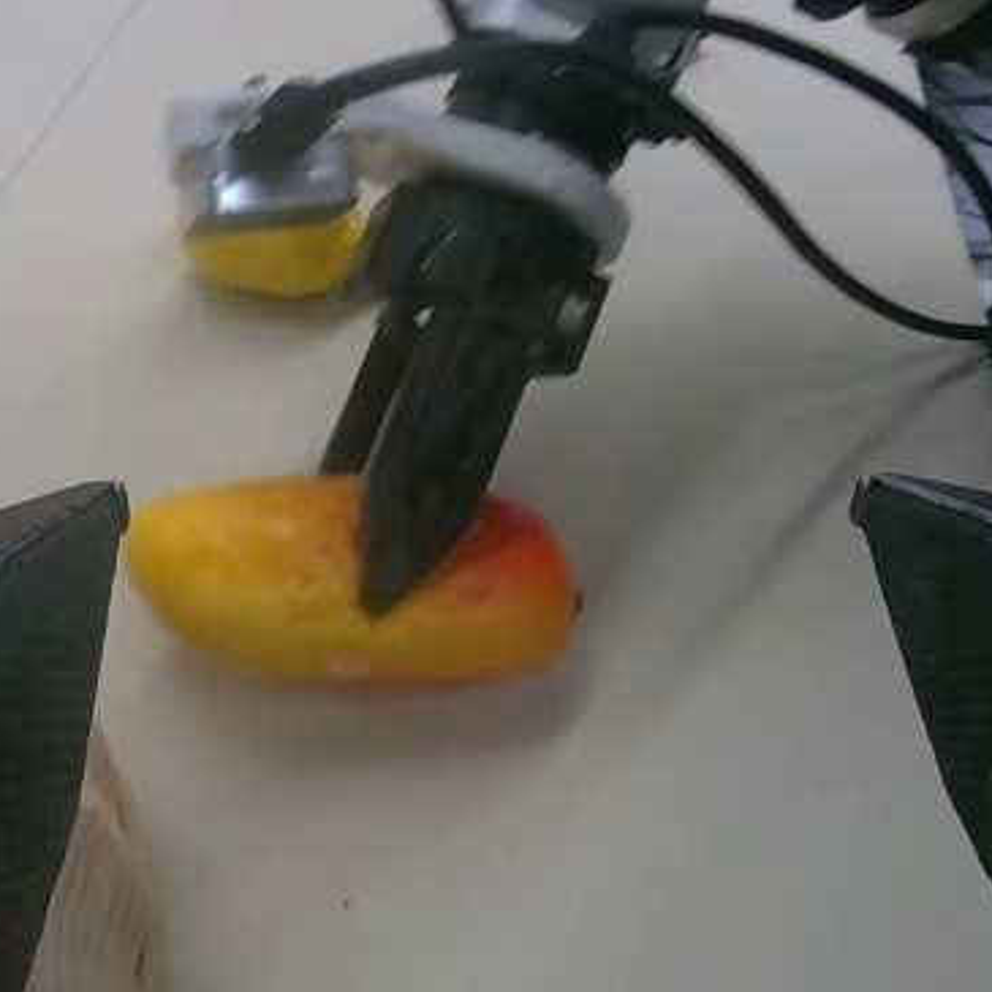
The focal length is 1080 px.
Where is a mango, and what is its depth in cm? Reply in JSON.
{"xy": [245, 566], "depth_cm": 26.7}
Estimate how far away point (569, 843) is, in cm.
25.9
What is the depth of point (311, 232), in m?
0.38
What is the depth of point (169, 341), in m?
0.40
